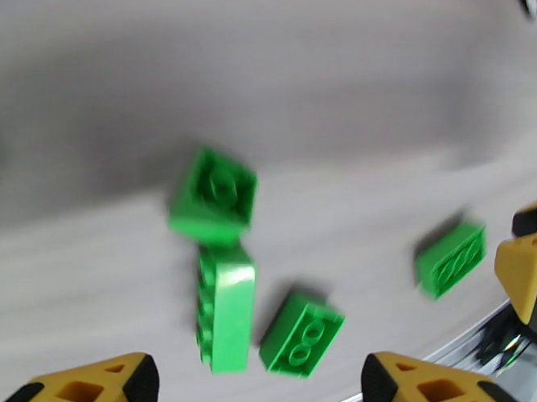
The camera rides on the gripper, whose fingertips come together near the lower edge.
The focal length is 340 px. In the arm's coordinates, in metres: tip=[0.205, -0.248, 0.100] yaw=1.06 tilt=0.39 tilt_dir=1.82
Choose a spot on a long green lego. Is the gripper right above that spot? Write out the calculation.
Long green lego: at (226, 270)
Spot straight below the gripper: (211, 295)
Gap right in the picture: about 0.007 m
Gap up in the picture: about 0.012 m
Picture right, in the arm's axes = (cos(yaw), sin(yaw)) = (cos(1.06), sin(1.06)) = (0.489, 0.872)
Picture up, in the arm's axes = (-sin(yaw), cos(yaw)) = (-0.872, 0.489)
Move = gap right * picture right + gap up * picture up = 0.007 * (0.489, 0.872) + 0.012 * (-0.872, 0.489) = (-0.007, 0.012) m
Goal = tip + move = (0.205, -0.248) + (-0.007, 0.012) = (0.198, -0.236) m
Length of the move = sqrt((-0.007)^2 + 0.012^2) = 0.014 m
Lined up (within 0.02 m)? 0.014 < 0.02, so yes
